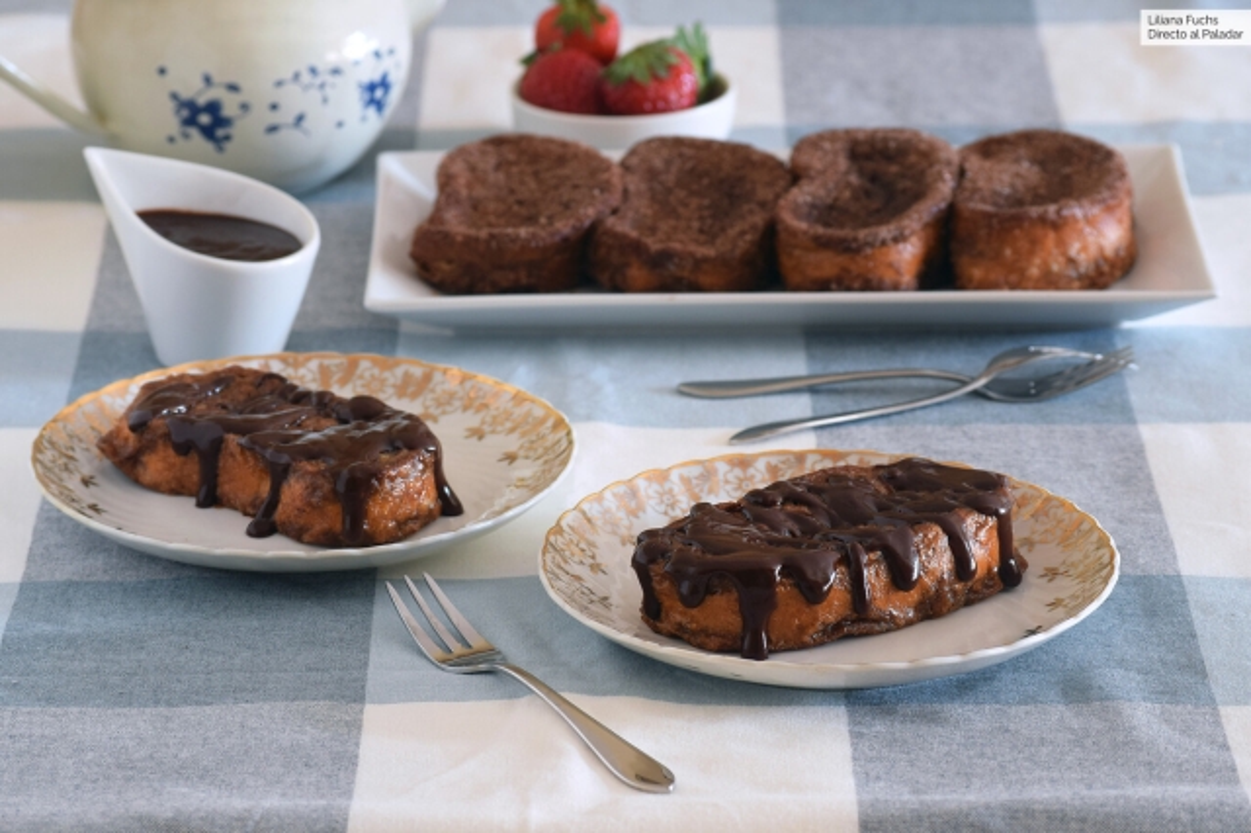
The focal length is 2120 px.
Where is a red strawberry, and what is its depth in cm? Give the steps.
Location: (651, 81)
Edge pixels: (601, 88), (696, 73)
Size in pixels = sqrt((696 - 601)^2 + (88 - 73)^2) = 96 px
True size: about 4.4 cm
Depth = focal length * true size / size in pixels = 2120 * 4.4 / 96 = 97.2 cm
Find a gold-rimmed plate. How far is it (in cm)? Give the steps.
Location: (841, 661)
Edge pixels: (540, 556), (1103, 599)
Size in pixels = sqrt((1103 - 540)^2 + (599 - 556)^2) = 565 px
True size: about 17.2 cm
Depth = focal length * true size / size in pixels = 2120 * 17.2 / 565 = 64.5 cm
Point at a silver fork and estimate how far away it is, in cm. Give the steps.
Location: (898, 372)
Edge pixels: (679, 392), (1128, 356)
Size in pixels = sqrt((1128 - 679)^2 + (392 - 356)^2) = 450 px
True size: about 16.9 cm
Depth = focal length * true size / size in pixels = 2120 * 16.9 / 450 = 79.6 cm
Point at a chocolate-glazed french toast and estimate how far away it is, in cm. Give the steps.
Location: (831, 556)
Edge pixels: (644, 591), (1011, 525)
Size in pixels = sqrt((1011 - 644)^2 + (591 - 525)^2) = 373 px
True size: about 11.0 cm
Depth = focal length * true size / size in pixels = 2120 * 11.0 / 373 = 62.5 cm
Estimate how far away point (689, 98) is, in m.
0.970
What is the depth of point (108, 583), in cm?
68.2
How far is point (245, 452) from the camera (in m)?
0.685
